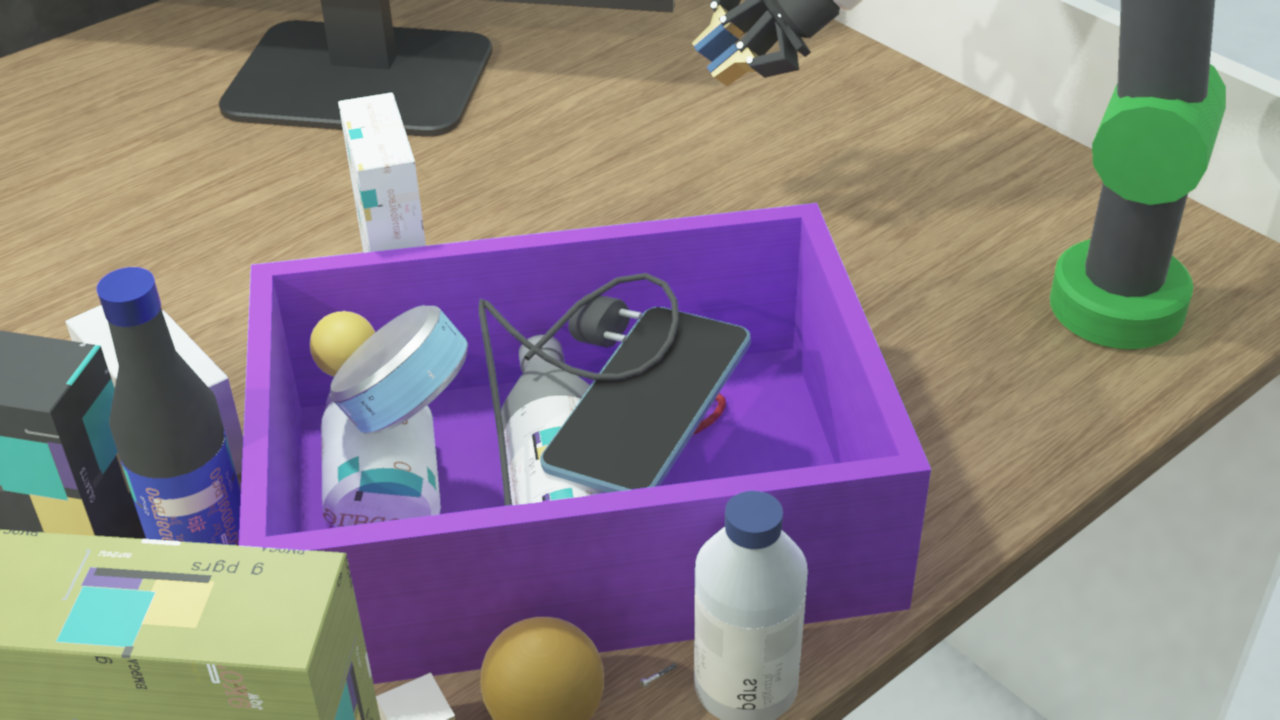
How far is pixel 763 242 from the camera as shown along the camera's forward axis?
3.475 feet

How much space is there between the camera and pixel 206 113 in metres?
1.386

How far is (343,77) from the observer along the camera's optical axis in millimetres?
1410

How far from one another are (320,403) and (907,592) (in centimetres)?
42.7

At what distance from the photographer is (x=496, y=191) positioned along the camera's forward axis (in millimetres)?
1288

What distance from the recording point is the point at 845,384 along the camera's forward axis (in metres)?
0.984

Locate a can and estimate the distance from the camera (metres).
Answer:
[399, 370], 0.908 metres

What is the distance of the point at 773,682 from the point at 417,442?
27.1 centimetres

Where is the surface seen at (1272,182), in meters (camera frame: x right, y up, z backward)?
(0.486, 0.137, -1.198)

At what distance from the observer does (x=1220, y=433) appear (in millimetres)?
1352

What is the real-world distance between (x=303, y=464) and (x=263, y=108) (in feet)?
1.479

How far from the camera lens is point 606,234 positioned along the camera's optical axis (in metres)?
1.039

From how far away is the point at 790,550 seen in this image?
32.62 inches

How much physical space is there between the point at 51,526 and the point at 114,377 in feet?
0.365

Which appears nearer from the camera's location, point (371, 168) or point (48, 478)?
point (48, 478)

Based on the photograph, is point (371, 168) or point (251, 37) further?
point (251, 37)

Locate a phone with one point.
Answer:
(646, 405)

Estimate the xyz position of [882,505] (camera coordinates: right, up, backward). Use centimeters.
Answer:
(13.7, -8.2, -88.1)
